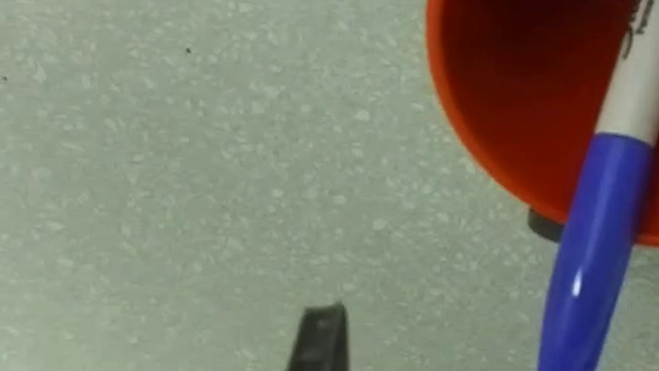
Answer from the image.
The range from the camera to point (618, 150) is 6.1 in.
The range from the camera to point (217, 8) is 11.0 in.
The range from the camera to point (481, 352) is 13.5 in.
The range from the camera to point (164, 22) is 11.4 in.
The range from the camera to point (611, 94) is 6.3 in.
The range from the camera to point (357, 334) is 14.2 in.
